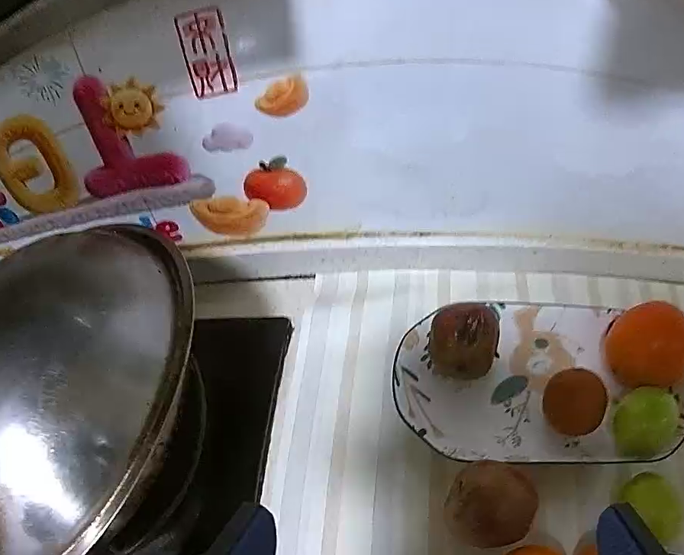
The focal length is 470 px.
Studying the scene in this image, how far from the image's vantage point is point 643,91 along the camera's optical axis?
30.3 cm

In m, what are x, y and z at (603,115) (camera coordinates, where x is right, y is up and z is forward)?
(0.206, 0.148, 0.331)

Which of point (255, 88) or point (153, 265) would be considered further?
point (255, 88)

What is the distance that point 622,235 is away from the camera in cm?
42.2

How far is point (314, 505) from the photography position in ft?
1.131

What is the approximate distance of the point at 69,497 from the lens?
0.715ft

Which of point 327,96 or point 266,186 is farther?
point 266,186

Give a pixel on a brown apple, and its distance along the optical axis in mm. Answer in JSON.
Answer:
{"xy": [490, 504], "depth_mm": 267}

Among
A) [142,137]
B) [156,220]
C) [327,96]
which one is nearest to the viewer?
[327,96]

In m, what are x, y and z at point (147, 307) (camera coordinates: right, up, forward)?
(-0.136, -0.015, 0.307)

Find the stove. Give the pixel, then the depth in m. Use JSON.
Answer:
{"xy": [236, 380], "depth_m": 0.436}

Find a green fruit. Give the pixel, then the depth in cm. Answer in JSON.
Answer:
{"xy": [651, 506], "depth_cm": 24.7}

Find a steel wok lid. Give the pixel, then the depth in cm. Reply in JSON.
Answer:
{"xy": [42, 395], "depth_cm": 25.1}

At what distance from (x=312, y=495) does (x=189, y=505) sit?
0.369 ft

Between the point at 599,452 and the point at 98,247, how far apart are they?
0.432 meters

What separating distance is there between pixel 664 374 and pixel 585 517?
0.451ft

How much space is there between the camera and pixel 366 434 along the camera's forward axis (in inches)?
14.93

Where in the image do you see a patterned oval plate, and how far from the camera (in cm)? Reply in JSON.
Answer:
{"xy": [461, 440], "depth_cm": 34.7}

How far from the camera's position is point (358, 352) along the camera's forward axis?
17.22 inches

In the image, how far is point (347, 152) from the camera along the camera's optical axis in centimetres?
41.0

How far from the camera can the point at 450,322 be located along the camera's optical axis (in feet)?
1.204

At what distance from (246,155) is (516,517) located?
378 millimetres
